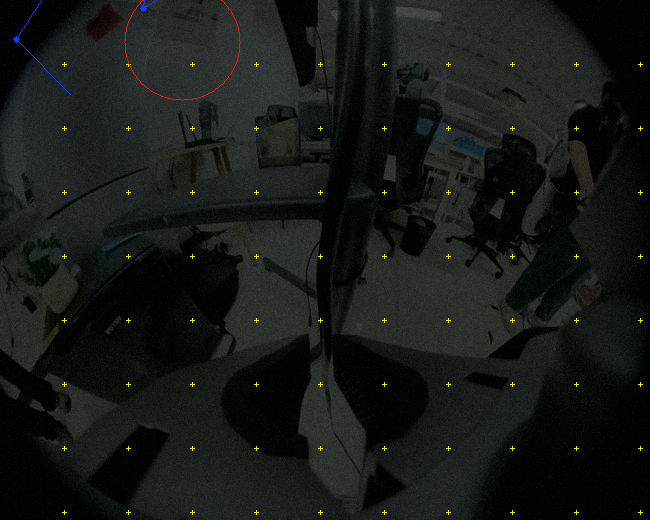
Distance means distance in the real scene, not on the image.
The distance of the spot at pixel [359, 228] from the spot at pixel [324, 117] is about 2.309 m.
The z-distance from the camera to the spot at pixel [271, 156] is 0.295 m.
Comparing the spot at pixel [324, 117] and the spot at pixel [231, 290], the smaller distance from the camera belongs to the spot at pixel [231, 290].
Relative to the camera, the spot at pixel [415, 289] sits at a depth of 0.853 m.
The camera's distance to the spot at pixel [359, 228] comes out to 0.211 m.
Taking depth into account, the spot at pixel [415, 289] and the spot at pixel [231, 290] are 1.051 m apart.
